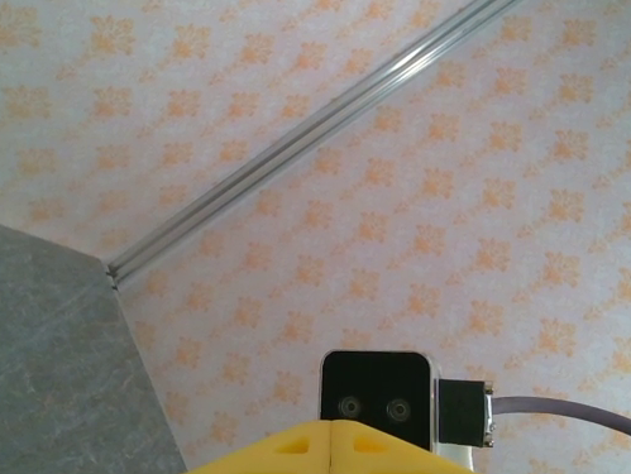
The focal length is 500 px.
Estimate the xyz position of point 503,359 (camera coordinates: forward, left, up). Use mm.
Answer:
(681, -264, -172)

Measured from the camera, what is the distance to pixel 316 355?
760 mm

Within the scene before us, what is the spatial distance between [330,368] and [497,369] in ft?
1.87

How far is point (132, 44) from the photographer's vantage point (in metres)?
0.58

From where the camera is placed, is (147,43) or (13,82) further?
(147,43)

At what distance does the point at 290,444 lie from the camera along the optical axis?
79 mm

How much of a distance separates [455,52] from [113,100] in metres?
0.54

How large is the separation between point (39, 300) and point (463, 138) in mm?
652

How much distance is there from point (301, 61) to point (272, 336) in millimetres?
422

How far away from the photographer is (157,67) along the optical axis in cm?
62.3

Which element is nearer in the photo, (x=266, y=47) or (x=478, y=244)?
(x=266, y=47)

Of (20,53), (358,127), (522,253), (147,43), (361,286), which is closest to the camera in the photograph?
(20,53)

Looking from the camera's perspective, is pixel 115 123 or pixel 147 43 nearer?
pixel 147 43

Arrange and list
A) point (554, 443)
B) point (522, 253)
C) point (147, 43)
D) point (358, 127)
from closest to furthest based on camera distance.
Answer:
point (147, 43)
point (554, 443)
point (522, 253)
point (358, 127)

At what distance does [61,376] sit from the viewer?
1.922 ft

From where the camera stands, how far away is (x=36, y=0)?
19.38 inches

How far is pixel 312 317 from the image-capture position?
781 millimetres

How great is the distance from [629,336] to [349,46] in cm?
56.8

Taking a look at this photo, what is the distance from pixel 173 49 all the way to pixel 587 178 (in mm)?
593

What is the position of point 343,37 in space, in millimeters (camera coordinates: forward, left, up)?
(738, -41, 291)

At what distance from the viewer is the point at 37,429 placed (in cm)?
50.6

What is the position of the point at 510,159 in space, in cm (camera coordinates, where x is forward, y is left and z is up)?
(75.8, -29.7, 11.7)

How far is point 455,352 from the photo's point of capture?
70.4 cm
